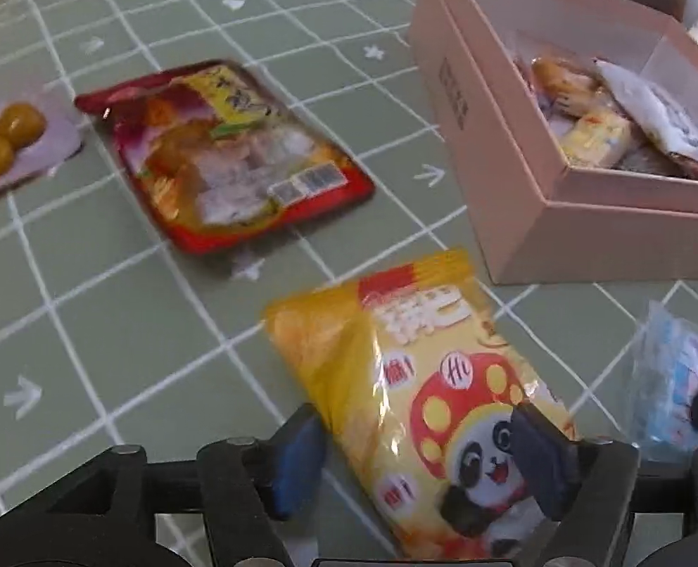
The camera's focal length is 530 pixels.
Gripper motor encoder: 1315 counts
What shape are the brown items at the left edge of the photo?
They are rounded, like small balls.
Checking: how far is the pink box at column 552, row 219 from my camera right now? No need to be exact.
Depth: 181 millimetres.
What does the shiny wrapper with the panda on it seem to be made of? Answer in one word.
Plastic
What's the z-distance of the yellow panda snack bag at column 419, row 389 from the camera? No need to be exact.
133 millimetres.
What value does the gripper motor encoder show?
1315 counts
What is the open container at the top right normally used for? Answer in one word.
Storage
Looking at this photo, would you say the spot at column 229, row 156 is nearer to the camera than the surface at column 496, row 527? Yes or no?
No
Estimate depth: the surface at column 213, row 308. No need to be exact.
Around 189 millimetres.
